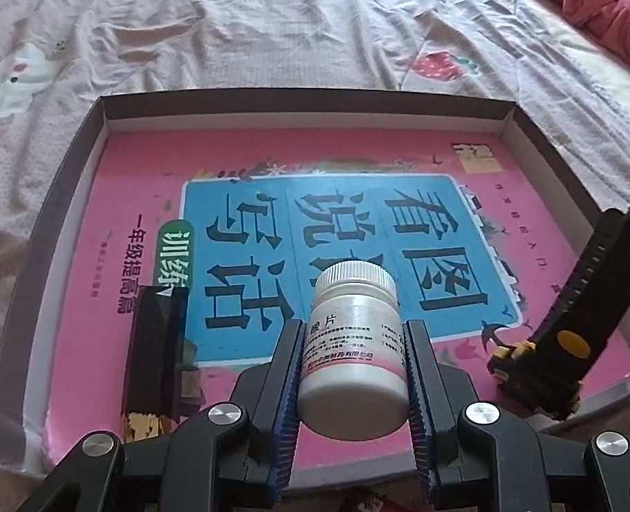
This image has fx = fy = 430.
[request] whats closer to the camera the spot at pixel (10, 349) or the spot at pixel (449, 468)
[reply] the spot at pixel (449, 468)
[request] Find the depth of the spot at pixel (590, 38).
[reply] 578 mm
[request] Looking at this photo, is the spot at pixel (543, 387) or the spot at pixel (261, 386) farther from where the picture was taken?
[reply] the spot at pixel (543, 387)
